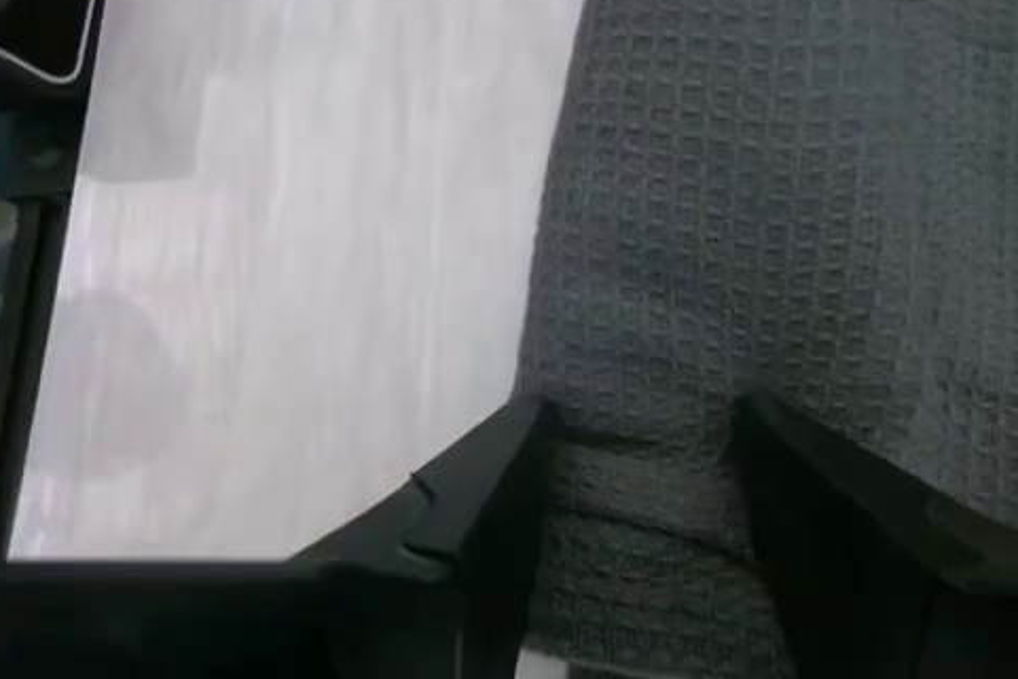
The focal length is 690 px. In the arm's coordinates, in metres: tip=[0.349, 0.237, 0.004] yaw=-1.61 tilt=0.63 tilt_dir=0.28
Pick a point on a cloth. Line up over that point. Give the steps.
Cloth: at (635, 436)
Where the gripper would land: (648, 417)
Gap right in the picture ≈ -0.002 m
Gap up in the picture ≈ -0.003 m
Picture right, in the arm's axes = (cos(yaw), sin(yaw)) = (cos(-1.61), sin(-1.61)) = (-0.039, -0.999)
Picture up, in the arm's axes = (-sin(yaw), cos(yaw)) = (0.999, -0.039)
Move = gap right · picture right + gap up · picture up = -0.002 · (-0.039, -0.999) + (-0.003) · (0.999, -0.039) = (-0.003, 0.002) m
Goal = tip + move = (0.349, 0.237) + (-0.003, 0.002) = (0.346, 0.239) m
Distance to move = √((-0.003)² + 0.002²) = 0.004 m
Already lined up (within 0.02 m)? 0.004 < 0.02, so yes
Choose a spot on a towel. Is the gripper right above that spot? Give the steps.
Towel: at (900, 195)
Where the gripper would land: (648, 417)
Gap right in the picture ≈ 0.041 m
Gap up in the picture ≈ 0.034 m
Picture right, in the arm's axes = (cos(yaw), sin(yaw)) = (cos(-1.61), sin(-1.61)) = (-0.039, -0.999)
Picture up, in the arm's axes = (-sin(yaw), cos(yaw)) = (0.999, -0.039)
Move = gap right · picture right + gap up · picture up = 0.041 · (-0.039, -0.999) + 0.034 · (0.999, -0.039) = (0.032, -0.042) m
Goal = tip + move = (0.349, 0.237) + (0.032, -0.042) = (0.381, 0.195) m
Distance to move = √(0.032² + (-0.042)²) = 0.053 m
Lined up (within 0.02 m)? 0.053 ≥ 0.02, so no
